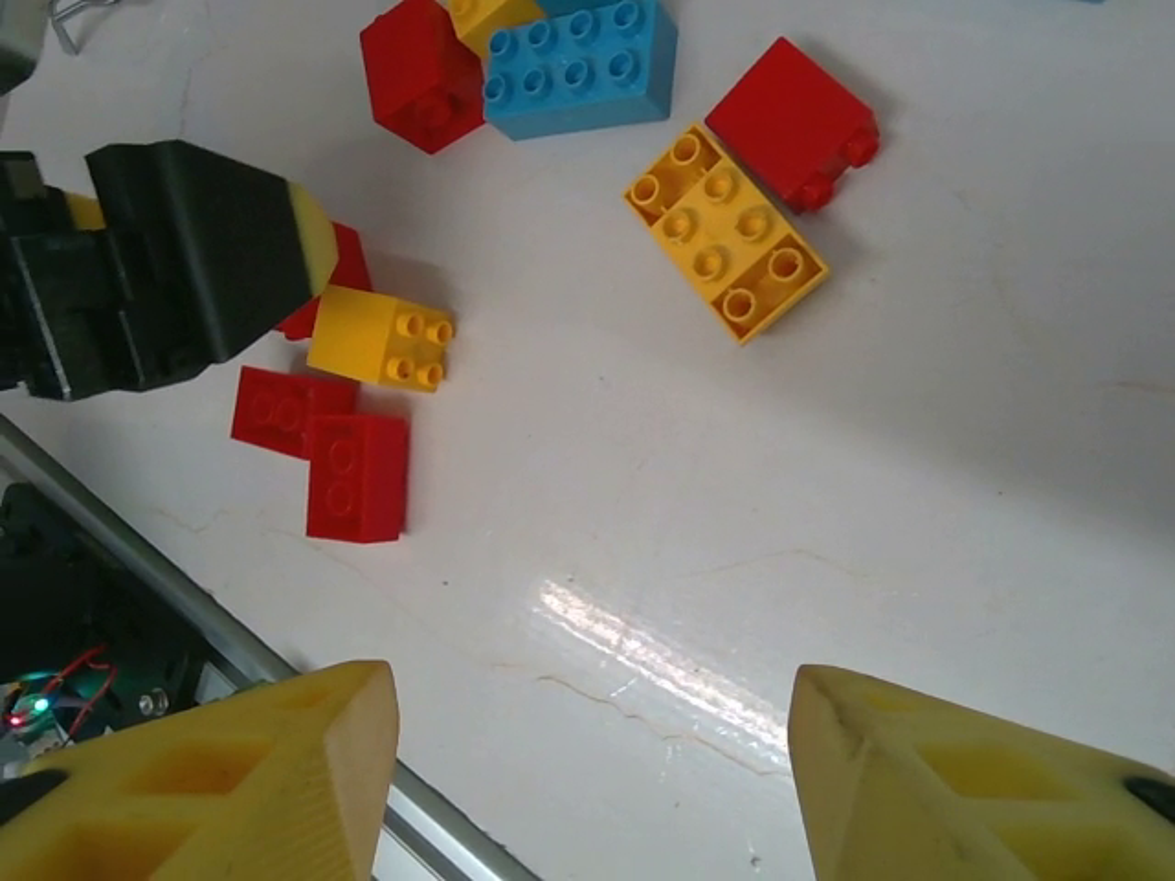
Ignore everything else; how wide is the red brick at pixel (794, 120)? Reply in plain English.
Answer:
My estimate is 41 mm.
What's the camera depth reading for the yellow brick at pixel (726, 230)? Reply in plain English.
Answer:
207 mm.
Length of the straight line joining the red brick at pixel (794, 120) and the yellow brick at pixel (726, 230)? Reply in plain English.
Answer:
It's about 36 mm.
